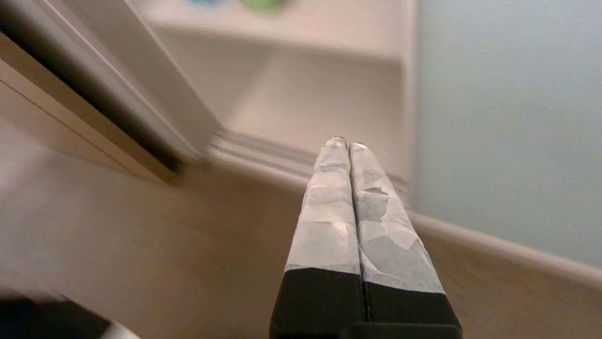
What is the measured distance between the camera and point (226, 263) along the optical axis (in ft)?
3.493

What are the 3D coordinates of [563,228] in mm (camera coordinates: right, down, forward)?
(490, 111, 633)

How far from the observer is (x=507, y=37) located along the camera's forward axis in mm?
358

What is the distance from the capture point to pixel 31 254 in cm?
127.0

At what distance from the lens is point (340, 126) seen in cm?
110.6

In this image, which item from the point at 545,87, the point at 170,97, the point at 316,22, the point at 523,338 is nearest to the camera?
the point at 545,87

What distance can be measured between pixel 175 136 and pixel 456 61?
2.916 feet

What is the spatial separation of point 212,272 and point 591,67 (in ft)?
3.275

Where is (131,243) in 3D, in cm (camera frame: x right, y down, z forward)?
(-56.3, 24.5, 118.2)

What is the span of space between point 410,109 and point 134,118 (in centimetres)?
84.6

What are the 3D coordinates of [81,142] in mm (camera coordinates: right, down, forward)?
(-695, -86, 1128)

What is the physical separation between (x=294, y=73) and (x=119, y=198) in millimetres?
772

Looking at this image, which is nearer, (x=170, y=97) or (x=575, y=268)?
(x=575, y=268)

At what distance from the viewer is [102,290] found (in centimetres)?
112.8

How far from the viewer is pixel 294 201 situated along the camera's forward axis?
1.105 m

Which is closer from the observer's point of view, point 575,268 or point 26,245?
point 575,268

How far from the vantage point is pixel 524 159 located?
51.2 centimetres

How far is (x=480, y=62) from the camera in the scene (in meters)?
0.399

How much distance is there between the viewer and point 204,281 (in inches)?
41.52

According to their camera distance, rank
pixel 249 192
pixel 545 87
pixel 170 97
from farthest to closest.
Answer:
pixel 249 192
pixel 170 97
pixel 545 87

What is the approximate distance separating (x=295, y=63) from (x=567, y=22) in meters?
1.033

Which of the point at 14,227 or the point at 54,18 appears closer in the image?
the point at 54,18

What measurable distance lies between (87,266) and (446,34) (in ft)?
4.186
